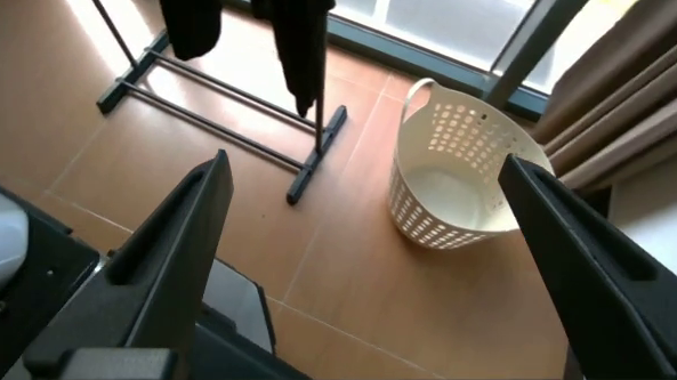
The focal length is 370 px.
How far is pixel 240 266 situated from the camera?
3.613 ft

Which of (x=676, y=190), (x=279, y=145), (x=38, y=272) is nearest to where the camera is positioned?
(x=38, y=272)

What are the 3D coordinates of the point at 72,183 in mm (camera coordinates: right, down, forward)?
(-840, -22, 1151)

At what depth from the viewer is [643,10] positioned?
81.1 centimetres

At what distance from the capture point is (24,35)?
132.8 cm

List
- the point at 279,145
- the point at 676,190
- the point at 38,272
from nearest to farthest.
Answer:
1. the point at 38,272
2. the point at 676,190
3. the point at 279,145

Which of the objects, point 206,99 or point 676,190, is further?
point 206,99

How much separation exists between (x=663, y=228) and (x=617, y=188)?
10.03 inches

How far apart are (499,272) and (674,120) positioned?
58.7 cm

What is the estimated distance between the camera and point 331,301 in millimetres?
1081

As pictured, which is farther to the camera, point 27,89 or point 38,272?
point 27,89

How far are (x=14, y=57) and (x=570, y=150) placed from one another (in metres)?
1.911

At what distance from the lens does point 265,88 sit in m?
1.317

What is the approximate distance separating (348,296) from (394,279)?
14.8cm

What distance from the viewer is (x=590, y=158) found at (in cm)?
107.2

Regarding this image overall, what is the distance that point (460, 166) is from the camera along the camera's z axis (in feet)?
3.836

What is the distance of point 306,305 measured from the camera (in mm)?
1073

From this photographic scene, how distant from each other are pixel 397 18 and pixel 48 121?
50.96 inches

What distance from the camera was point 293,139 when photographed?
4.110 ft

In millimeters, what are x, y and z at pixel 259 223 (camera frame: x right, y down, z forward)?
(-245, 104, 1152)

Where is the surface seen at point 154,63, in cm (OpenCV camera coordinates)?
(-66.9, -46.2, 132.5)

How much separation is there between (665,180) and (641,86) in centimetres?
27.1

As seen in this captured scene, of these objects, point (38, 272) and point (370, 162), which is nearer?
point (38, 272)
